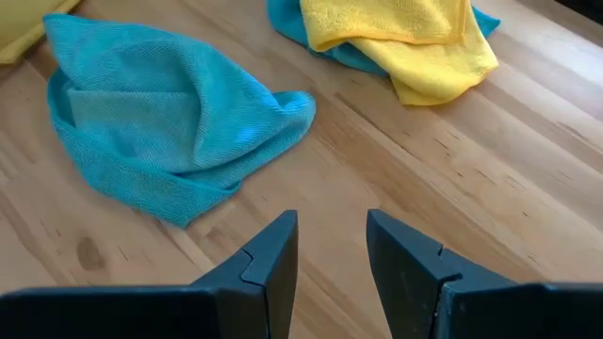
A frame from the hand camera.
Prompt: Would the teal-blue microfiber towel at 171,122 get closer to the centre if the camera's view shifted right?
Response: no

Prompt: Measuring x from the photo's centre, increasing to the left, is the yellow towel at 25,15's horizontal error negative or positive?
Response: positive

